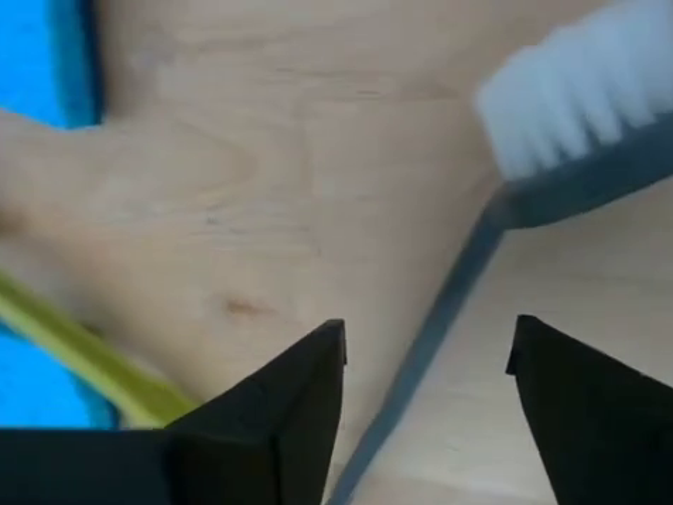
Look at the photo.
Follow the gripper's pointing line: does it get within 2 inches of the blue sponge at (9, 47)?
No
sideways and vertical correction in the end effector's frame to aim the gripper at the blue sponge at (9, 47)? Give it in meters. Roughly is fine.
0.11 meters left, then 0.07 meters up
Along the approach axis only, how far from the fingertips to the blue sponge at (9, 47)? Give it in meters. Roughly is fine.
0.03 meters
